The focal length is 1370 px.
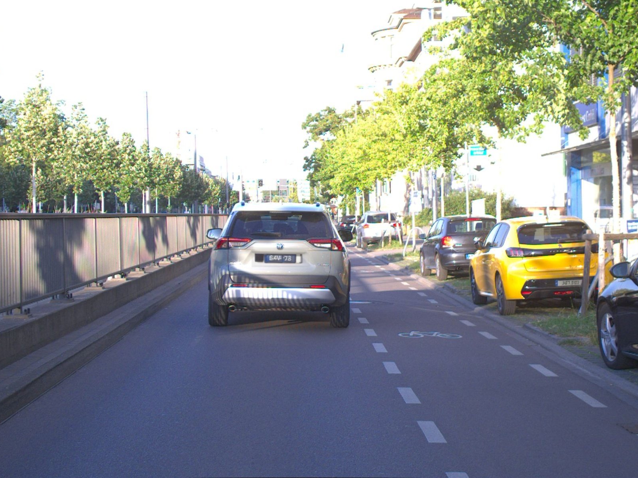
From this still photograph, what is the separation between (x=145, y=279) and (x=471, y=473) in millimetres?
13374

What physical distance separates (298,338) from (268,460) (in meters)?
8.18

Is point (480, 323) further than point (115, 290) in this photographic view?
Yes

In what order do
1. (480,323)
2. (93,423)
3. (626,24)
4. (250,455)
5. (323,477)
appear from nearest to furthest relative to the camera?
(323,477)
(250,455)
(93,423)
(626,24)
(480,323)

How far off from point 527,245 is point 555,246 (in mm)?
414

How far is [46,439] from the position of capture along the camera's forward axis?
9056mm

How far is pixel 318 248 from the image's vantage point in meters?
16.7

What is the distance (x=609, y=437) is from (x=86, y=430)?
364 cm

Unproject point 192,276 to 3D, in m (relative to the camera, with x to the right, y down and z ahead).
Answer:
(-2.63, 0.77, 28.38)

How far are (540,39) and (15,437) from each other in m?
9.70

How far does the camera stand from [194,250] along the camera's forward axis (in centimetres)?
3213

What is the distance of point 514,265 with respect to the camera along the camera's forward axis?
20306 millimetres

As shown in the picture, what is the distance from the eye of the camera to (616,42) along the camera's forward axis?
16674mm

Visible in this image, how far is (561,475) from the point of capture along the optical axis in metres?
8.18

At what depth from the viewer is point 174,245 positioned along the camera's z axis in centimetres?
2712

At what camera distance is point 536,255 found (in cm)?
2022

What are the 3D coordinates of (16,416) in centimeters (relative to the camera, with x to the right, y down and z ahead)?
(-216, 127, 973)

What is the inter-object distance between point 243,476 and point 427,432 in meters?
2.10

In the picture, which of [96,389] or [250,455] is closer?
[250,455]

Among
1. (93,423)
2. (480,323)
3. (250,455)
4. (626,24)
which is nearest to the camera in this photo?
(250,455)

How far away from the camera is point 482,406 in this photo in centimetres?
1104

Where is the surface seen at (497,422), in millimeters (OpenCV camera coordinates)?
(1325, 1353, 10171)

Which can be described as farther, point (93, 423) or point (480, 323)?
point (480, 323)
